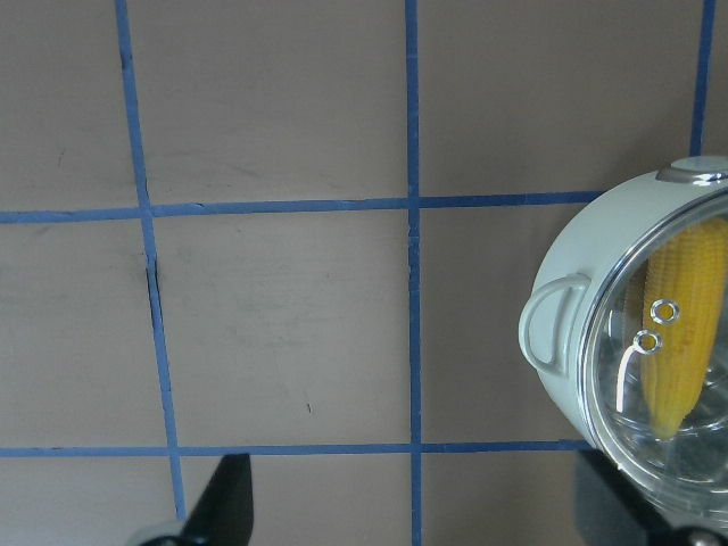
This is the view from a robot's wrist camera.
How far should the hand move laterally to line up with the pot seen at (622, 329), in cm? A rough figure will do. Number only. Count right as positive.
19
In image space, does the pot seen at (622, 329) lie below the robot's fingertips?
no
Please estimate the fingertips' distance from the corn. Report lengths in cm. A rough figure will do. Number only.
31
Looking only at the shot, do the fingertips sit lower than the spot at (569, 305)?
yes
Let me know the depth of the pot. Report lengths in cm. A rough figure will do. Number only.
42
